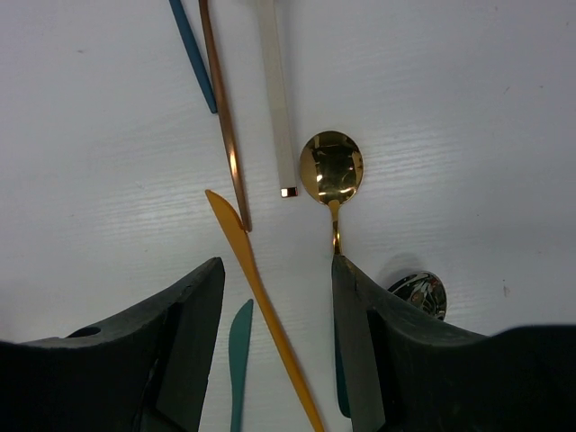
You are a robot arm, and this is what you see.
camera depth of the spot at column 93, row 193 ... 25.6 centimeters
the spot at column 503, row 196 vs the spot at column 140, row 393 closest ... the spot at column 140, row 393
camera depth of the spot at column 31, row 103 ... 25.8 centimeters
the spot at column 534, row 277 camera depth ... 22.1 centimeters
the spot at column 266, row 263 z distance from camera ... 24.2 centimeters
the spot at column 485, row 35 camera distance ... 21.6 centimeters
Euclidean the spot at column 140, row 393–the spot at column 503, row 196 ... 22.8 centimeters
